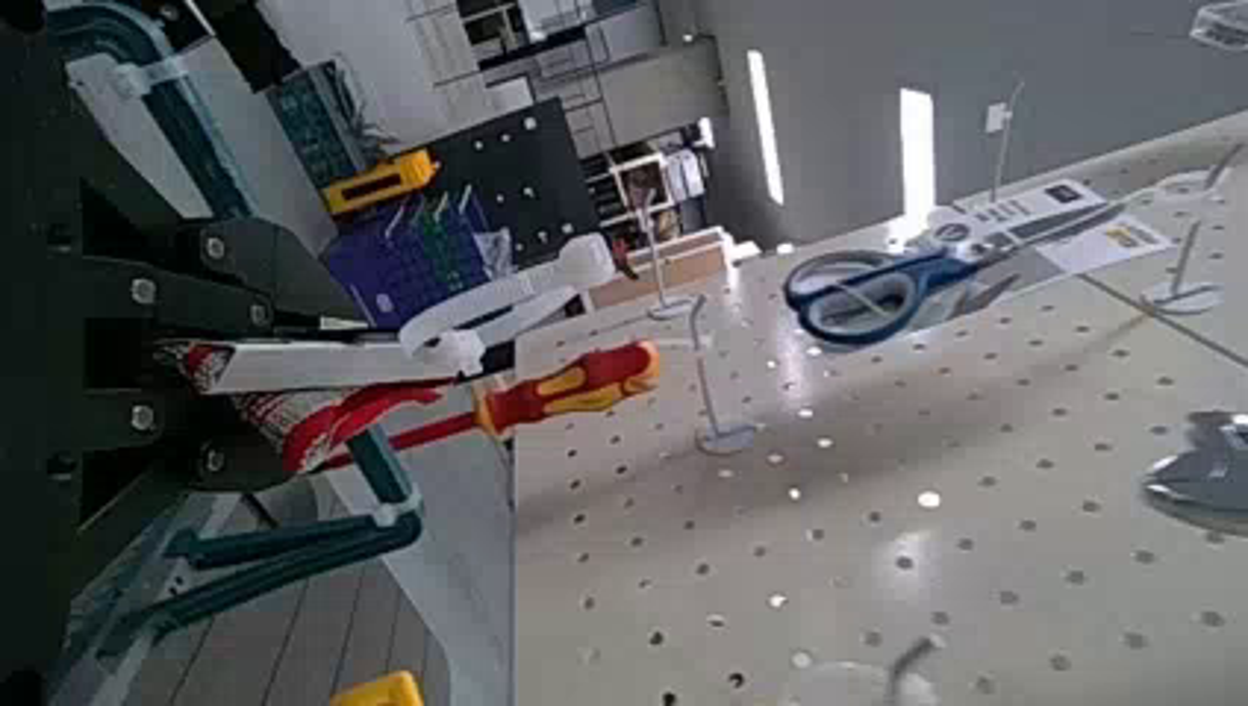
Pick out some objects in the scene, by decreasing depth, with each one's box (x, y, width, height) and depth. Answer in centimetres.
- black pegboard: [427, 100, 171, 168], 326.9 cm
- yellow plastic object: [324, 150, 115, 65], 288.2 cm
- shiny metal object: [636, 191, 59, 130], 53.2 cm
- shiny metal object: [689, 294, 67, 162], 38.1 cm
- shiny metal object: [1142, 144, 103, 171], 37.6 cm
- blue handled scissors: [783, 203, 341, 144], 32.6 cm
- shiny metal object: [883, 635, 62, 71], 25.1 cm

